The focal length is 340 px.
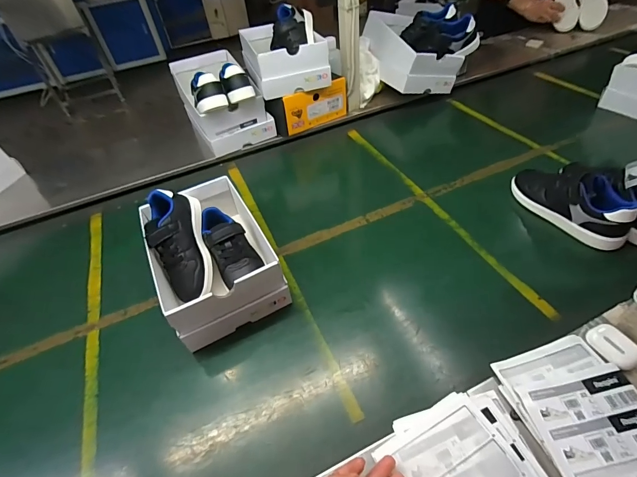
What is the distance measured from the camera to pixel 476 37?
96.5cm

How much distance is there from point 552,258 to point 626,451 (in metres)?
0.375

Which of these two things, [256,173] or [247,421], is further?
[256,173]

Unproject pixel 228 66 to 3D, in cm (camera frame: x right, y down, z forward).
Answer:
(-22.8, -43.5, 86.5)

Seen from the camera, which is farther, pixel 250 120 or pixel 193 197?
pixel 250 120

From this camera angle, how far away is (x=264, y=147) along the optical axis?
3.196 feet

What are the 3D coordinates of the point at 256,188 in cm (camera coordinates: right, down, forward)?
(-19.0, -15.1, 104.0)

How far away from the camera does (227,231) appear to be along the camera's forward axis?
2.052 ft

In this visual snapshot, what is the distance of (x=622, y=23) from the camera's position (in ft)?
4.366

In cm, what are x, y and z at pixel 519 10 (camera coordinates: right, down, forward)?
(75.4, -85.5, 128.3)

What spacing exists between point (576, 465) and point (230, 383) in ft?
1.435

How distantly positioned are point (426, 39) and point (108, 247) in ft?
3.347

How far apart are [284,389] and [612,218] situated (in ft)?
1.992

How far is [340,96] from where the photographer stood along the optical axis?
974 millimetres

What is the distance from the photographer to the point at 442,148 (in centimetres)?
113.1

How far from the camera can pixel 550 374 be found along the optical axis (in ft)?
1.468

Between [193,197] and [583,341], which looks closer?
[583,341]

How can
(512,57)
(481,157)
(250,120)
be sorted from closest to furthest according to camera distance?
(250,120) < (481,157) < (512,57)

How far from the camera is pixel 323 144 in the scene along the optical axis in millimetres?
1016

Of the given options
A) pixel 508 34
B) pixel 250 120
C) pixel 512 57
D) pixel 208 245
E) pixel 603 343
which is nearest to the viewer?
pixel 603 343

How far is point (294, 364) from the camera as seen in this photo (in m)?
0.524

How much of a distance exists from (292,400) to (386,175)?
2.898ft

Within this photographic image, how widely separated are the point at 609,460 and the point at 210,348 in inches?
20.92
